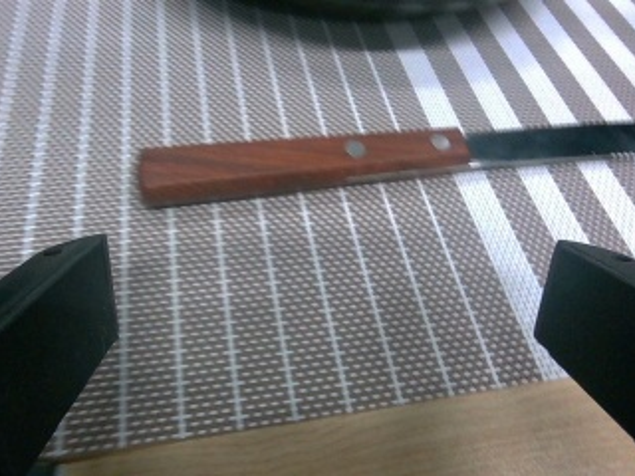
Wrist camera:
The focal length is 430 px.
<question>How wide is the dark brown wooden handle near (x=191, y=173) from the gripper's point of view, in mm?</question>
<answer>15 mm.</answer>
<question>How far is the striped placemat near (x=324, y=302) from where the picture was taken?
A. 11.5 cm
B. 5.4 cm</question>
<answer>A</answer>
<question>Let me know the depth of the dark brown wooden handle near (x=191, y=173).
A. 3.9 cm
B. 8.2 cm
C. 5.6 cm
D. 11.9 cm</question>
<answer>D</answer>
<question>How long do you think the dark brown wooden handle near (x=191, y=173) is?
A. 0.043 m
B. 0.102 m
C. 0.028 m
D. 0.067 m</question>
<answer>B</answer>
